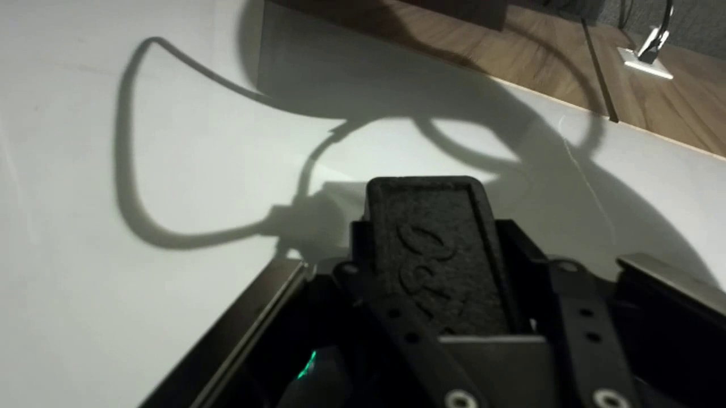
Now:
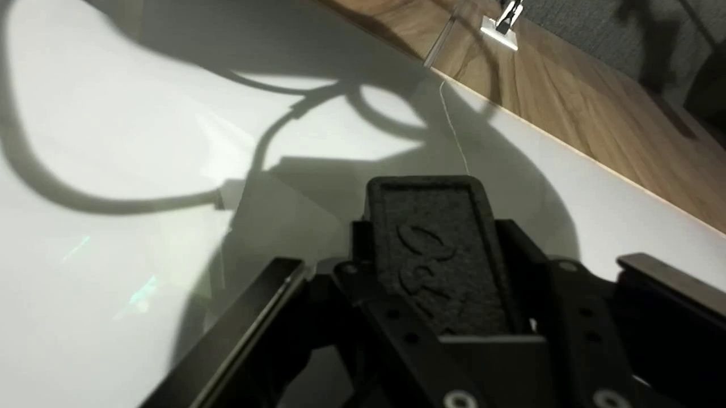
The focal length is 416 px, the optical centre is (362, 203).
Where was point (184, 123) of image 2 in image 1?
hidden
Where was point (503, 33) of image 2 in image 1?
[650, 62]
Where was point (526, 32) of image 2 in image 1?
[665, 55]
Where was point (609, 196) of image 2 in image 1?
out of view
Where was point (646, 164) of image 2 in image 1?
out of view
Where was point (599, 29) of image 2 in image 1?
out of view
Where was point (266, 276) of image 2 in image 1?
on the gripper
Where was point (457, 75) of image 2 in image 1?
[645, 129]
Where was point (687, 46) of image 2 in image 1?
out of view
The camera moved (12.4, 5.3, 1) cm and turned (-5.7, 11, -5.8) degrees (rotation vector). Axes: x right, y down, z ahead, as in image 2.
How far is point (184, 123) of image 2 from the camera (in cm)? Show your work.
In image 1: hidden, so can't triangulate
Depth by eye ~ 25.6 cm
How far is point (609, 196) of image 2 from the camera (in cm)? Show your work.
In image 1: out of view, so can't triangulate
Depth by eye ~ 45.9 cm
